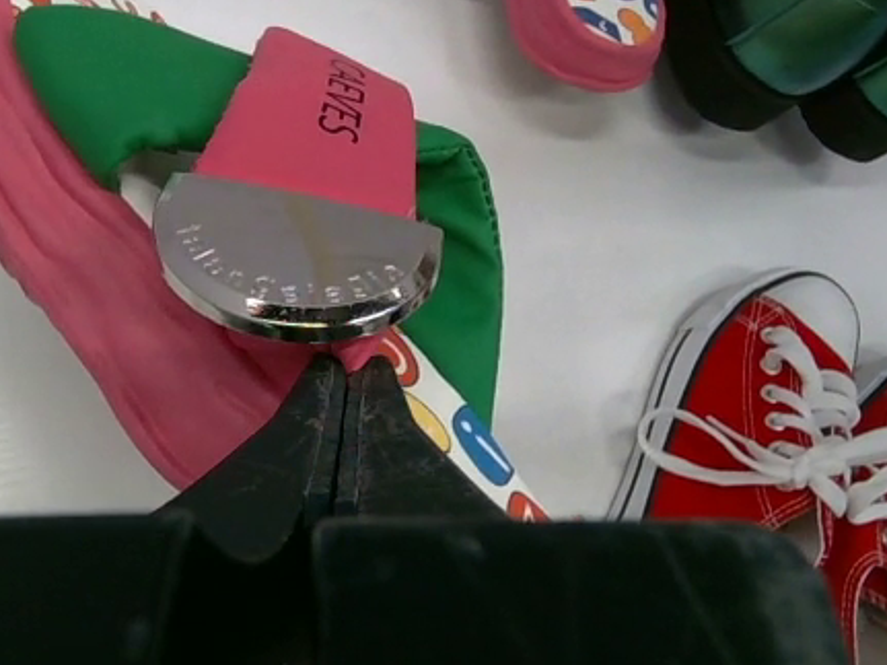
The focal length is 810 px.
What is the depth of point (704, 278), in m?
0.447
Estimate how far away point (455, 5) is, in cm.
42.9
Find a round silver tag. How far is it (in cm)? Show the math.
Position in the image: (276, 264)
Edge pixels: (157, 239), (427, 295)
Span in pixels = sqrt((427 - 157)**2 + (295 - 239)**2) = 276 px
Physical span ~ 4.7 cm
Depth = focal length * physical span / span in pixels = 810 * 4.7 / 276 = 13.8 cm
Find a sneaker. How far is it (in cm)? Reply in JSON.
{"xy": [741, 439], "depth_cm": 35.0}
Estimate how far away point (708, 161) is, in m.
0.478
